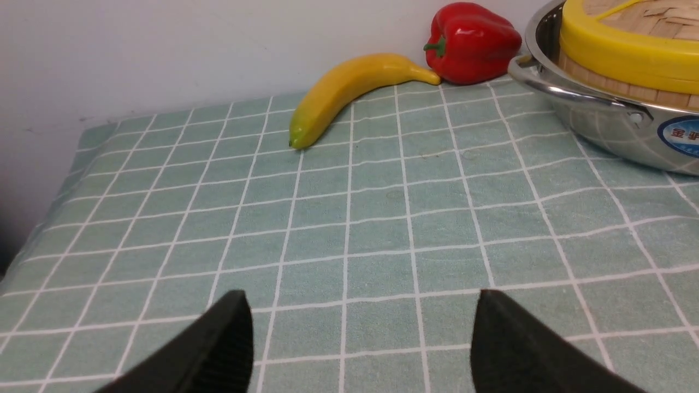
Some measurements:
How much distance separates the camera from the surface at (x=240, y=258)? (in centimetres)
36.9

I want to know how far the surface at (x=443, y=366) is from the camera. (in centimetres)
27.3

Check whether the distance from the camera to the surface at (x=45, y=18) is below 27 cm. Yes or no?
No.

